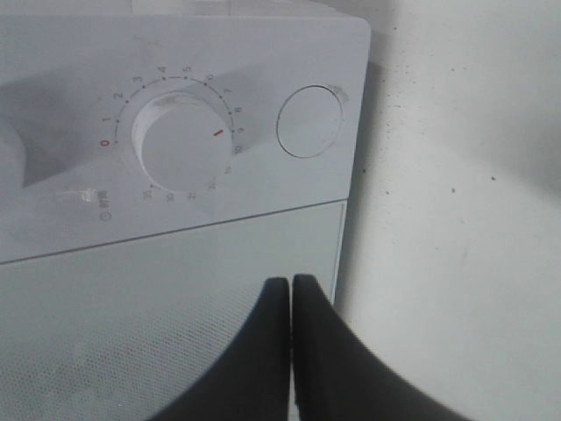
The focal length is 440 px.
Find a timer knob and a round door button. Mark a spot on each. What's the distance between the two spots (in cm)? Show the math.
Timer knob: pixel (180, 141), depth: about 16.6 cm
Round door button: pixel (308, 120), depth: about 20.3 cm
Offset across the image: about 5.3 cm
Depth offset = 20.3 - 16.6 = 3.7 cm
Distance = sqrt(offset across the image^2 + depth offset^2) = sqrt(5.3^2 + 3.7^2) = 6.5 cm
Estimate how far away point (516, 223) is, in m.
0.165
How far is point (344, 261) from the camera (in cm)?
28.3
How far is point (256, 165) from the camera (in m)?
0.201
